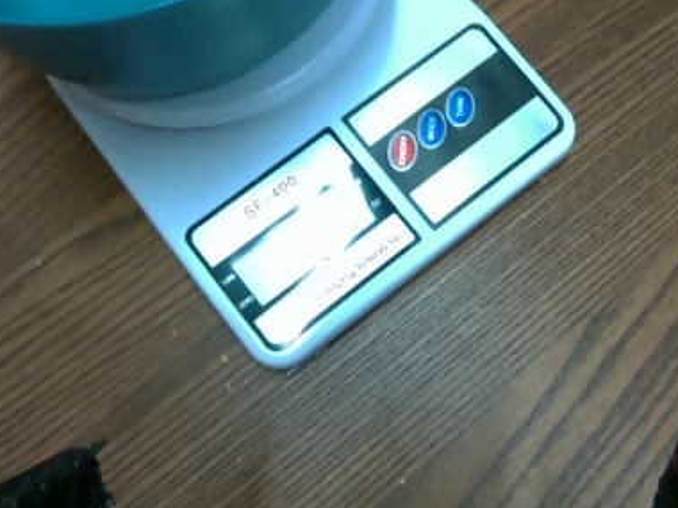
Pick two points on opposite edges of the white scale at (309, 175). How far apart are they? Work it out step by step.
True span ~ 15.0 cm
Edges: (161, 233), (470, 2)
Span in the image = sqrt((470 - 161)**2 + (233 - 2)**2) = 386 px
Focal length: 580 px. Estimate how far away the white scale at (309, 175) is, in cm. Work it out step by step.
Depth = focal length * true span / span in the image = 580 * 15.0 / 386 = 22.5 cm
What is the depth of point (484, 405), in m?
0.212
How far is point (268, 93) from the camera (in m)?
0.210
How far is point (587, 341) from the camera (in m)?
0.217
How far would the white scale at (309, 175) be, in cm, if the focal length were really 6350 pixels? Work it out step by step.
Depth = focal length * true span / span in the image = 6350 * 15.0 / 386 = 246.8 cm
